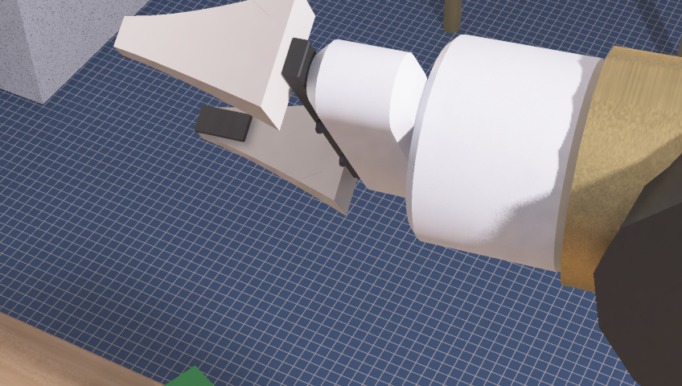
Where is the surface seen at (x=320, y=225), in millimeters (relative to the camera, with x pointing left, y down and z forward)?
(29, 46, 1747)

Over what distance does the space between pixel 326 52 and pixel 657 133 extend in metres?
0.10

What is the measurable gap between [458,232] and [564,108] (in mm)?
52

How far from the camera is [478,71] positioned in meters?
0.38

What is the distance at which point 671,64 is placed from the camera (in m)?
0.37

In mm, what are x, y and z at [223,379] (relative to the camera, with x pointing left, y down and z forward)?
(148, 235, 1565)

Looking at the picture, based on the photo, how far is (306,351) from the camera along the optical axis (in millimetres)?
1594

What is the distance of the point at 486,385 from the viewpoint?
5.092ft

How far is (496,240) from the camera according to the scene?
0.38 meters

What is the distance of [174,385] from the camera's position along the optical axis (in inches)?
26.78

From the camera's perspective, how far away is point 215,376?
5.143ft

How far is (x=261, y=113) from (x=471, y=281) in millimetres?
1321

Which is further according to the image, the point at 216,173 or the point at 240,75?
the point at 216,173

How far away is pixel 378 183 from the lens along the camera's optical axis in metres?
0.44

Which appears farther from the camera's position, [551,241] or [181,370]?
[181,370]

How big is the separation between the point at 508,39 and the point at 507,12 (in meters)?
0.07

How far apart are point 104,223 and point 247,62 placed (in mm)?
1419

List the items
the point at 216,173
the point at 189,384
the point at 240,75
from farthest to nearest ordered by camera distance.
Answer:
the point at 216,173, the point at 189,384, the point at 240,75

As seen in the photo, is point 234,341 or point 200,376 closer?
point 200,376

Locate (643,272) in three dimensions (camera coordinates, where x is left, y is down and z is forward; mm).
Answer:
(-86, 22, 350)

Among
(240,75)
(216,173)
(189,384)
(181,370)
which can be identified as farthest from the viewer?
(216,173)

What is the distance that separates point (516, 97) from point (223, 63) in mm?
89

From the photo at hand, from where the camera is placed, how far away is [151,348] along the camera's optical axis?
1.60m
